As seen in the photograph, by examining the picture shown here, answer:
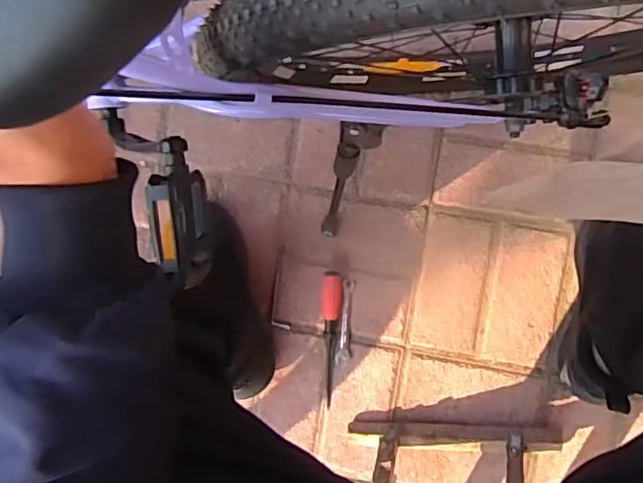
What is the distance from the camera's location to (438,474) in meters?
0.829

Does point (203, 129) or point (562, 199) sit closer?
point (562, 199)

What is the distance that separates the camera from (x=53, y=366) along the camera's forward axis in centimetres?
25.9

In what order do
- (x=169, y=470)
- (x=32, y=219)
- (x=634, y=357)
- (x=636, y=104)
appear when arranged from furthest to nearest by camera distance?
1. (x=636, y=104)
2. (x=634, y=357)
3. (x=169, y=470)
4. (x=32, y=219)

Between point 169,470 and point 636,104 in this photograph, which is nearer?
point 169,470

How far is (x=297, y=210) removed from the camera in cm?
84.8

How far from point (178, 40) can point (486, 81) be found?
0.292 metres

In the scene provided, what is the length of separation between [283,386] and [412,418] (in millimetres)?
190

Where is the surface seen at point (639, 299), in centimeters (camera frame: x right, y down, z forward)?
(33.8, 6.1, 62.5)

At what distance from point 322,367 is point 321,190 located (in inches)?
10.02

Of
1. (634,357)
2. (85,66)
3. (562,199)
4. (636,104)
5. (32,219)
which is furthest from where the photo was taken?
(636,104)

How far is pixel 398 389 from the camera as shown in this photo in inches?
32.83

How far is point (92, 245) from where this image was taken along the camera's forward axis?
0.905 ft

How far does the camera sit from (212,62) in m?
0.435

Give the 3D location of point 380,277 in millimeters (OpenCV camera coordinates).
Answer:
(85, 52, 839)

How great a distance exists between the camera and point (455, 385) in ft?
2.701

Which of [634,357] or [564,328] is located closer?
[634,357]

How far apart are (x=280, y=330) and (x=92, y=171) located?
61.1 centimetres

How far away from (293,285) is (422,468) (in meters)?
0.317

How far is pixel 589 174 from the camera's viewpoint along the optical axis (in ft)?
1.307

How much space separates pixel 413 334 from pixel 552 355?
189 millimetres

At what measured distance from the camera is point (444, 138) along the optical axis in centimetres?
81.7

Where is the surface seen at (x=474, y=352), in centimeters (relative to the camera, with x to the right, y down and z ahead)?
(21.4, 15.6, 82.1)
